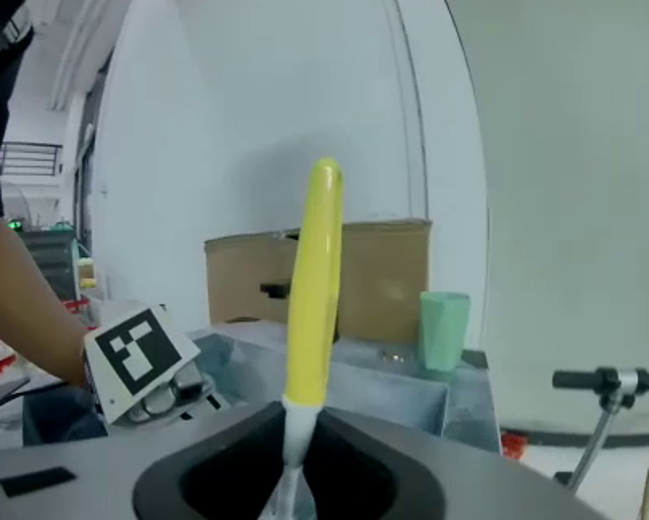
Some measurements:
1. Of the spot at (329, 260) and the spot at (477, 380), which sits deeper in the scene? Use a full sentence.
From the camera's viewpoint, the farther of the spot at (329, 260) and the spot at (477, 380) is the spot at (477, 380).
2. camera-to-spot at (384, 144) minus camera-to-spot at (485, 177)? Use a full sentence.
Along the optical axis, the spot at (384, 144) is offset behind the spot at (485, 177) by 11.2 cm.
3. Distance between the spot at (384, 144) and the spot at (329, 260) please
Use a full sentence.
The spot at (384, 144) and the spot at (329, 260) are 45.1 cm apart.
